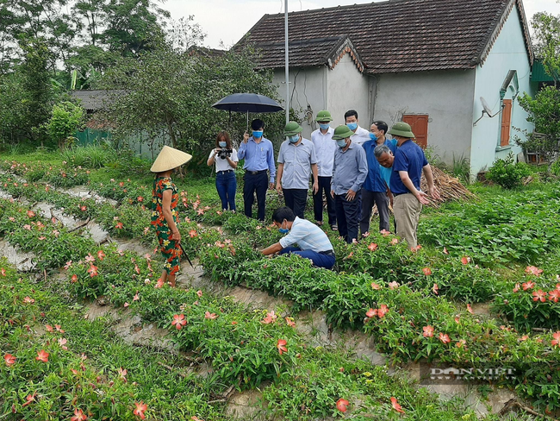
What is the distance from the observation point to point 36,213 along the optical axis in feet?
27.1

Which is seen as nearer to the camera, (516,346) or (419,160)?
(516,346)

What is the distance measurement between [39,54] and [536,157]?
62.2ft

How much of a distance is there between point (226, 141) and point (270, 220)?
5.00ft

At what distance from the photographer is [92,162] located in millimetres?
14422

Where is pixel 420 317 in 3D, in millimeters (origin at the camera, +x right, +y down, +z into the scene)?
(1162, 878, 3928)

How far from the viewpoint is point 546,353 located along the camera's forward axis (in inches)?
133

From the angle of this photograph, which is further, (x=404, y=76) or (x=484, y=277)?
(x=404, y=76)

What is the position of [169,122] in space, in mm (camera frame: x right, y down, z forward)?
(-2802, -2213, 12047)

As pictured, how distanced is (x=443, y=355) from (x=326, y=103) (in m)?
9.57

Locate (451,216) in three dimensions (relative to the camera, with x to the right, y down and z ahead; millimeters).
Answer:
(2931, 96, 8117)

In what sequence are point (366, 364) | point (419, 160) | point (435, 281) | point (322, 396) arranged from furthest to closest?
point (419, 160) > point (435, 281) > point (366, 364) > point (322, 396)

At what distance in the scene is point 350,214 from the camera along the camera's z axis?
673 centimetres

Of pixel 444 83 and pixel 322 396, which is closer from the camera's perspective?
pixel 322 396

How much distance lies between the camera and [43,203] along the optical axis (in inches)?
368

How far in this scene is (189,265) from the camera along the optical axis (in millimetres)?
6363

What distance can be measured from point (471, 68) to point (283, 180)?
7813 mm

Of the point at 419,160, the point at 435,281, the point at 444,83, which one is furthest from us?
the point at 444,83

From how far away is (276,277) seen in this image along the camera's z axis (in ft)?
16.3

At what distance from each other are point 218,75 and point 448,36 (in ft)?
21.8

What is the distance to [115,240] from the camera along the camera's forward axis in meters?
7.37

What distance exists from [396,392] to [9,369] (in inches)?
112

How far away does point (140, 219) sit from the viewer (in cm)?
760
